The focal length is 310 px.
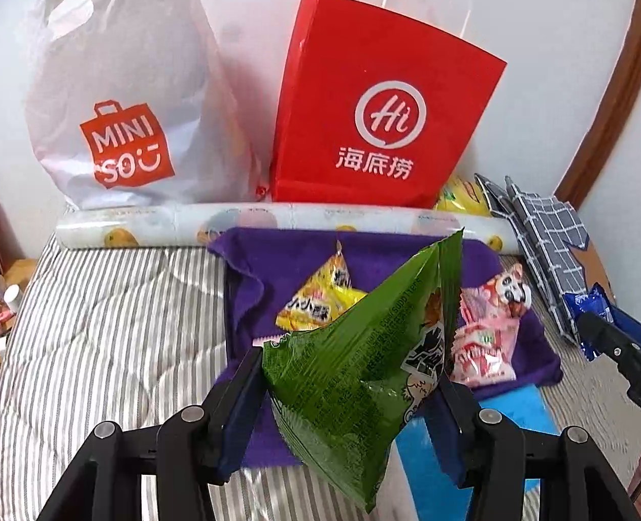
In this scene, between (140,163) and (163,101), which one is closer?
(163,101)

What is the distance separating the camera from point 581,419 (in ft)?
0.800

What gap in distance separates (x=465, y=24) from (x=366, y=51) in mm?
236

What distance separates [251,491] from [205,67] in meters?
0.337

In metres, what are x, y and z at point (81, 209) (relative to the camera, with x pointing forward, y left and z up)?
(0.270, 0.267, 0.059)

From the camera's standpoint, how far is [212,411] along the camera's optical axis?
7.7cm

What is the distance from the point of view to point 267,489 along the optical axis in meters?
0.173

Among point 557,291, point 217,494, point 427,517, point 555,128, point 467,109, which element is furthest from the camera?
point 555,128

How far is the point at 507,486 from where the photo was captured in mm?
43

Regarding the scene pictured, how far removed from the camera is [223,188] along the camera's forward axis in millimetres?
324

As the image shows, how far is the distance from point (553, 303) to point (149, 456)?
1.611 ft

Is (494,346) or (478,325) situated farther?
(478,325)

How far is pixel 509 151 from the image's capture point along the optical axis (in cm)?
51.8

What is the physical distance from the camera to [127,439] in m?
0.065

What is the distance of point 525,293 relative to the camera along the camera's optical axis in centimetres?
29.0

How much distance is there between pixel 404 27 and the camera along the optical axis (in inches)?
9.51

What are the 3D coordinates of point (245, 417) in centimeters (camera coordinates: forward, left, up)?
(8.4, 2.3, -4.7)

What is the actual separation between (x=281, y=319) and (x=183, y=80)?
22.7 cm

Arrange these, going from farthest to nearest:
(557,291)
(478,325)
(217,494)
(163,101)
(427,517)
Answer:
1. (557,291)
2. (478,325)
3. (163,101)
4. (217,494)
5. (427,517)

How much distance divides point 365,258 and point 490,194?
31.7 cm

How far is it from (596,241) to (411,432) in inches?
28.01

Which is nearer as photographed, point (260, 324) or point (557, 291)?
point (260, 324)

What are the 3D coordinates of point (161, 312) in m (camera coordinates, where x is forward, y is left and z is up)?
(0.259, 0.147, -0.046)
